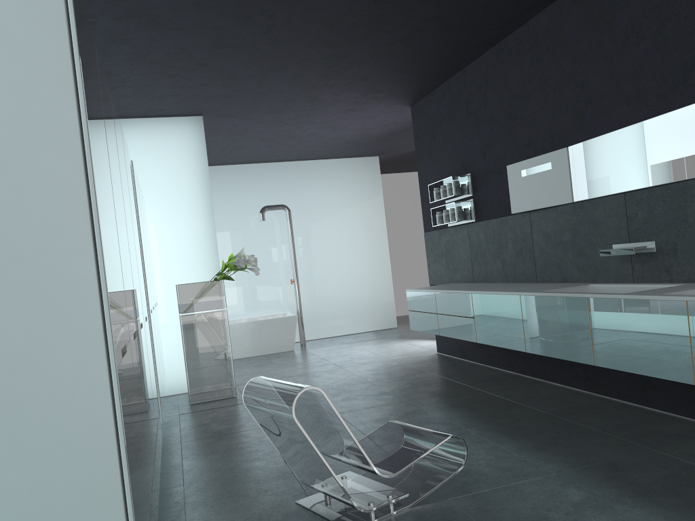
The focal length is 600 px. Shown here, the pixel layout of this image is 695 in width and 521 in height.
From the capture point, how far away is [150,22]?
17.1 ft

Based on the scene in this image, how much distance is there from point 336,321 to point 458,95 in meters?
6.26

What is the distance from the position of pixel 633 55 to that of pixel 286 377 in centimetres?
586

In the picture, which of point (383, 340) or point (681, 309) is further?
point (383, 340)

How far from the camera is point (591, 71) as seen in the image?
5.37 m

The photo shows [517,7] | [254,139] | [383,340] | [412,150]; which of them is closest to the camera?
[517,7]

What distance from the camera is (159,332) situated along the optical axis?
23.7ft

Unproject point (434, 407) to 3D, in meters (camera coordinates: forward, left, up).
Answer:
(6.00, -0.86, -1.33)

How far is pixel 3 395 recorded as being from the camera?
5.95 ft

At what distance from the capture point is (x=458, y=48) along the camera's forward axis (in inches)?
266

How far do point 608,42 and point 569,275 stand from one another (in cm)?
215

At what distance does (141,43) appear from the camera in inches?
223

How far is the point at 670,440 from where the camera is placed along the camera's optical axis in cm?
432

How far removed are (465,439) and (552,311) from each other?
4.27ft

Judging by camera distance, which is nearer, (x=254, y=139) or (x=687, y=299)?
(x=687, y=299)

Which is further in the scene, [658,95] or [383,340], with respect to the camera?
[383,340]

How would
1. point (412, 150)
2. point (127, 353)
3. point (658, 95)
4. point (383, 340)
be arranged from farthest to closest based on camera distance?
point (412, 150)
point (383, 340)
point (658, 95)
point (127, 353)

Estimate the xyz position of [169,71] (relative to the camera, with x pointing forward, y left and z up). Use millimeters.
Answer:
(6478, 1918, 2176)

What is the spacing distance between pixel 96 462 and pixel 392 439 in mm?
2513

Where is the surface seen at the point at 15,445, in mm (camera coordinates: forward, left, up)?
(1821, 1003, -520)

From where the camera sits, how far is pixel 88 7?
4821 mm

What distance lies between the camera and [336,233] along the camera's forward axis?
12.8 meters

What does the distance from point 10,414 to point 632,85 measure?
4.99 m
